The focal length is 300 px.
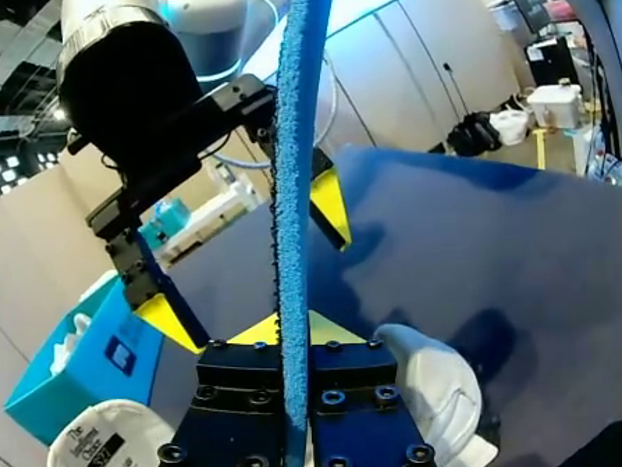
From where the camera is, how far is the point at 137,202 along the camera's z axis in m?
0.144

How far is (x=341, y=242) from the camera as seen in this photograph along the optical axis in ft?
0.457

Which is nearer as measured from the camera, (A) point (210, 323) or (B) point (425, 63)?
(A) point (210, 323)

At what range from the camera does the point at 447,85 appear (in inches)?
78.51

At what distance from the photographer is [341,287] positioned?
372 mm

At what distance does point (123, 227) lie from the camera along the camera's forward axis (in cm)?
13.9

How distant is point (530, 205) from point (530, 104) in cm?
211.5

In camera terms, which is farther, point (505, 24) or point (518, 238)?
point (505, 24)

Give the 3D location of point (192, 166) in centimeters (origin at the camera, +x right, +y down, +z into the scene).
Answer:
(-6.9, -3.8, 15.8)

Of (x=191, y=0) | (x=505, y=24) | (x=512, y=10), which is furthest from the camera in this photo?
(x=505, y=24)

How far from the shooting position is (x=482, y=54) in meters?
1.878

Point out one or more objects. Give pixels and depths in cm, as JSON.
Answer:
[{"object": "insole", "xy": [297, 179], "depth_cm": 5.4}]

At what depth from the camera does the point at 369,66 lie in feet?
6.096

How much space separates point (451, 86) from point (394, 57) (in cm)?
56.9

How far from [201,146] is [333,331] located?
0.120m

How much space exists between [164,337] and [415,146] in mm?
2191

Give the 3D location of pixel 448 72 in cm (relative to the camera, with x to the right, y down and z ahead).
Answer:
(114.8, -126.9, 194.7)

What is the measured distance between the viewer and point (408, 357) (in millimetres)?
110
